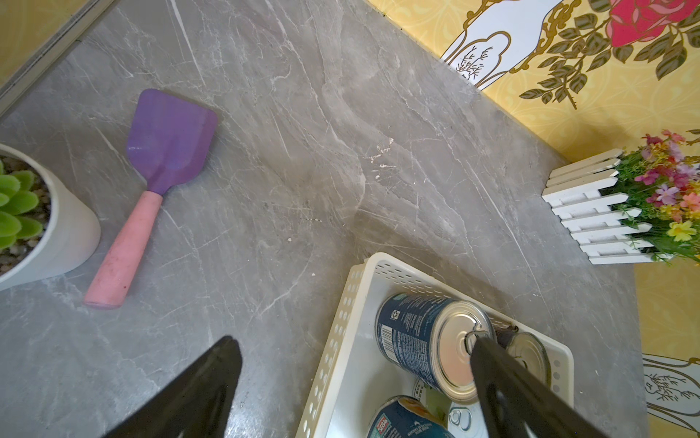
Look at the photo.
Q1. Give the depth of the pink handle at (127, 250) relative to the camera.
[1] 371mm
[2] 219mm
A1. [2] 219mm

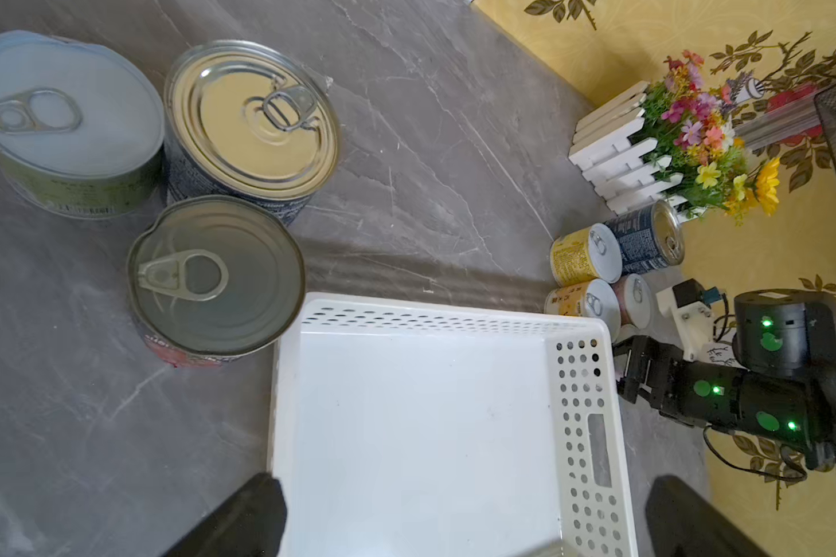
Q2. Give the depth of the basket at (590, 455) relative to the camera.
[1] 284mm
[2] 419mm
A2. [2] 419mm

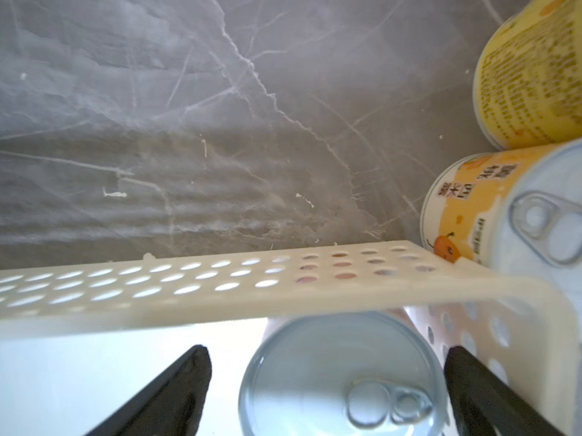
Q3. Give the depth of the orange can at (533, 241) relative to the camera.
[1] 86mm
[2] 43mm
[3] 174mm
A3. [1] 86mm

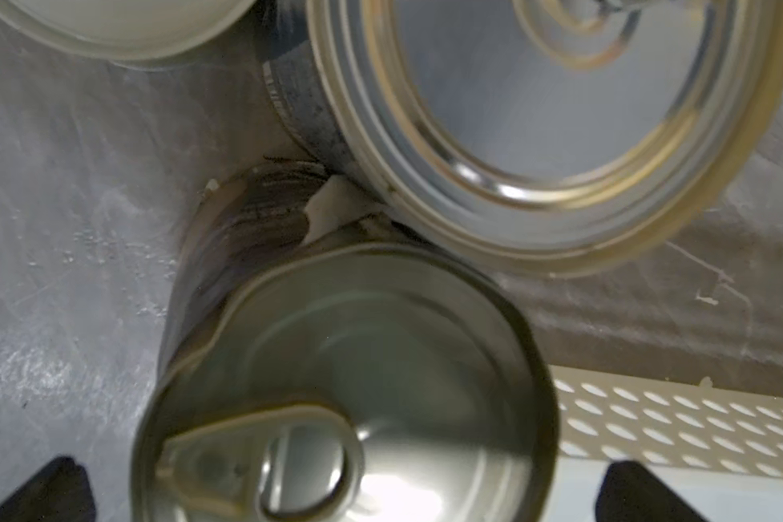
Q4. Give the depth of the basket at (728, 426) relative to the camera.
[1] 57mm
[2] 341mm
[3] 103mm
[4] 187mm
A4. [4] 187mm

